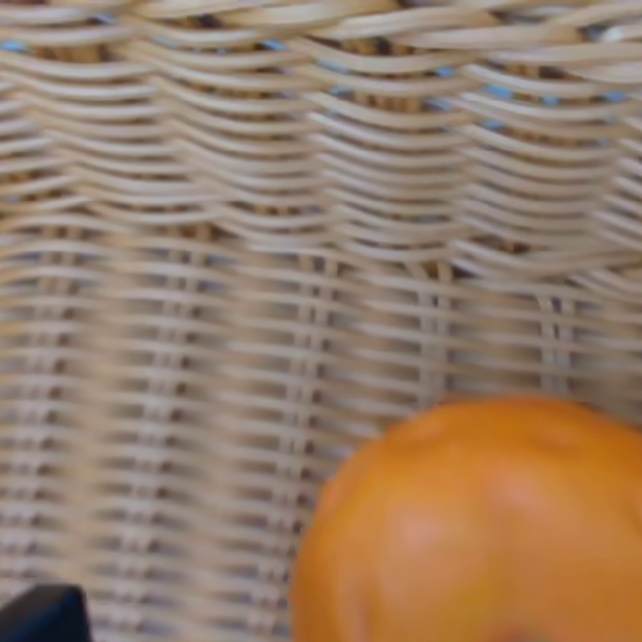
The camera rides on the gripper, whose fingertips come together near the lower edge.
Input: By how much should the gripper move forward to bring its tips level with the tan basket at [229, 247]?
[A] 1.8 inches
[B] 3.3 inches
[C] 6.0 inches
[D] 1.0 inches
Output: B
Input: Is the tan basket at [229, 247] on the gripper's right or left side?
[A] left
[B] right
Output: A
